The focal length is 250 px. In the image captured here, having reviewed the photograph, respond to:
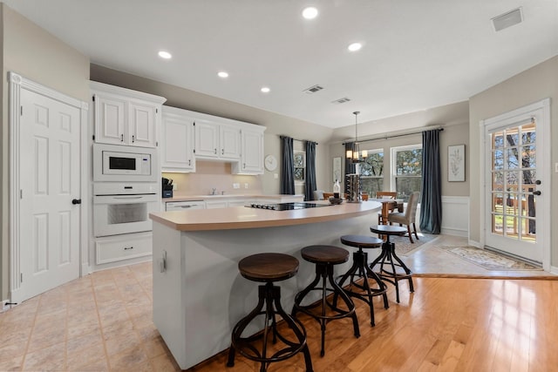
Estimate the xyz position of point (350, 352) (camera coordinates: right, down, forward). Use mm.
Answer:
(465, 1090, 1605)

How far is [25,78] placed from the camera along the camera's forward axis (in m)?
2.30

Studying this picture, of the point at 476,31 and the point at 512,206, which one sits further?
the point at 512,206

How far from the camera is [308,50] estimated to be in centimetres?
281

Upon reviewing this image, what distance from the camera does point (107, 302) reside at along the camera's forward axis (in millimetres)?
2279

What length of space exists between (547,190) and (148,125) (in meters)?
5.27

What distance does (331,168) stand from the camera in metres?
7.34

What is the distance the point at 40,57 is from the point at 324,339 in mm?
3665

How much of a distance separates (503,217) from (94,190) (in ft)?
18.8

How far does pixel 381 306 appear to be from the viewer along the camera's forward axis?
2232 mm

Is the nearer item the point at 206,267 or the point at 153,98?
the point at 206,267

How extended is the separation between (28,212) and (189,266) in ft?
6.83

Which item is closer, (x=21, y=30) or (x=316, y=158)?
(x=21, y=30)

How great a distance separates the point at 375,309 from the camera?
2.17 m

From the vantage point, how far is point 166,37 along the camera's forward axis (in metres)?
2.59

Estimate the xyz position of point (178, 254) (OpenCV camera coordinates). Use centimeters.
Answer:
(-59, 40, 143)

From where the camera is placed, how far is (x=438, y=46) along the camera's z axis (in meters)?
2.73

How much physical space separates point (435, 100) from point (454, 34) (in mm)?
2271

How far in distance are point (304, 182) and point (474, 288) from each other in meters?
4.47

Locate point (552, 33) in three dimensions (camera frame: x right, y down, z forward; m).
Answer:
(2.82, -1.57, 2.53)

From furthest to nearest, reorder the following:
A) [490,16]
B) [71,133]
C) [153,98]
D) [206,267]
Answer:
[153,98], [71,133], [490,16], [206,267]

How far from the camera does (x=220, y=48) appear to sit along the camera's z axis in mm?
2801

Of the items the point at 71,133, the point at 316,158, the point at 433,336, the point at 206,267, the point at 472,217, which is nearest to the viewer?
the point at 206,267
